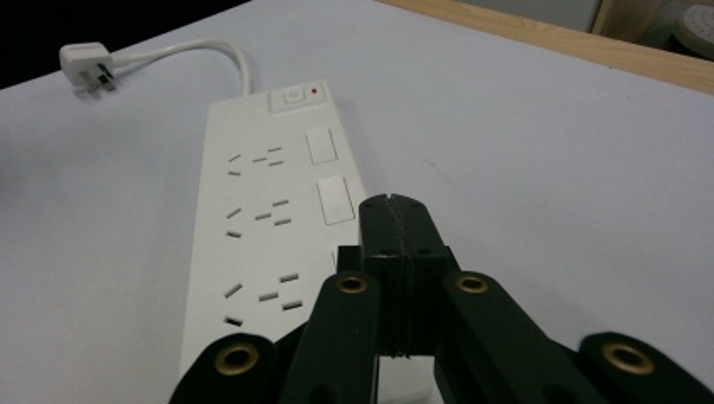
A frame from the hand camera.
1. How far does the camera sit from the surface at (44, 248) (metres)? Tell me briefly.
The depth at the surface at (44, 248) is 0.209 m.
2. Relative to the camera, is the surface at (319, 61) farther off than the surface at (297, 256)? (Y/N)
Y
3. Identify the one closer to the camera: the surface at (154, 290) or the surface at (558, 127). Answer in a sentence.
From the camera's viewpoint, the closer of the surface at (154, 290) and the surface at (558, 127) is the surface at (154, 290).
